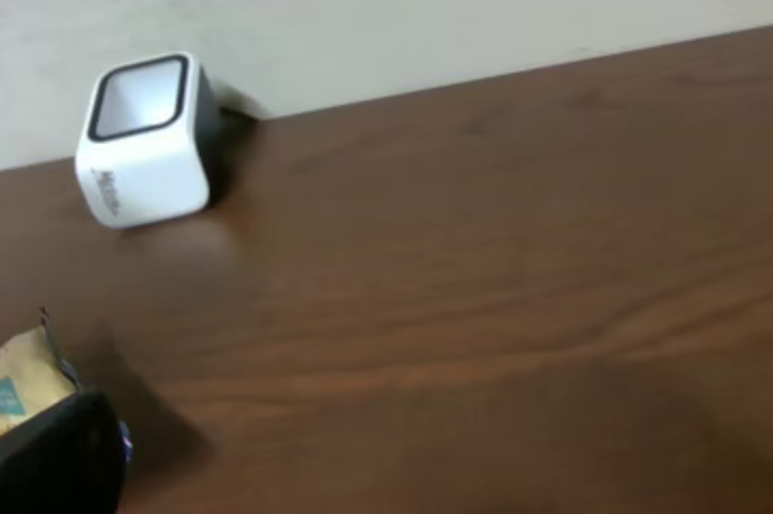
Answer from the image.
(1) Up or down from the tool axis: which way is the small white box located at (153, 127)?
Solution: Down.
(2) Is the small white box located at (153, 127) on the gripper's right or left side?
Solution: Left.
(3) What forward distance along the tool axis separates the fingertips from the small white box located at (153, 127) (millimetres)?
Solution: 376 millimetres.
